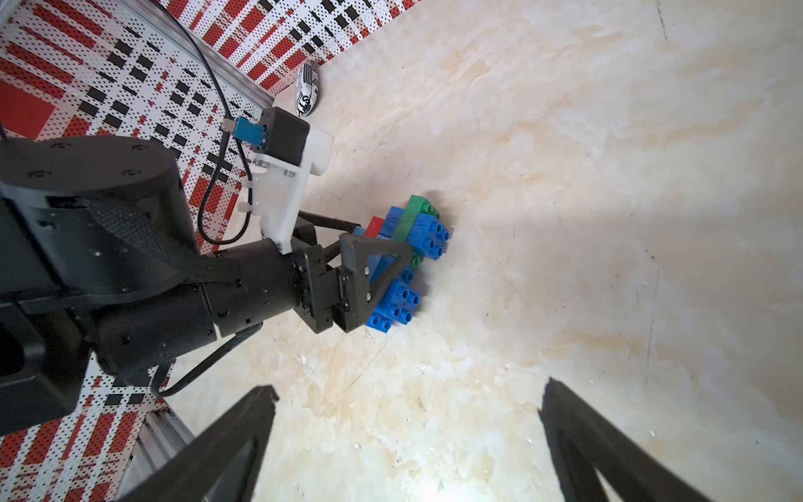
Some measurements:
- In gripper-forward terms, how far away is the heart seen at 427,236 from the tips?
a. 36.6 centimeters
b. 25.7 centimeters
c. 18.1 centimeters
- c.
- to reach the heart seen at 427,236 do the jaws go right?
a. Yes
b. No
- a.
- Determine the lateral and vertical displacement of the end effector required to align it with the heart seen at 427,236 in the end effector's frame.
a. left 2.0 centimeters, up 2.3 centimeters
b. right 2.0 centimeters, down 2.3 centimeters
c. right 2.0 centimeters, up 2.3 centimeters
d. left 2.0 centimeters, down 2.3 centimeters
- b.
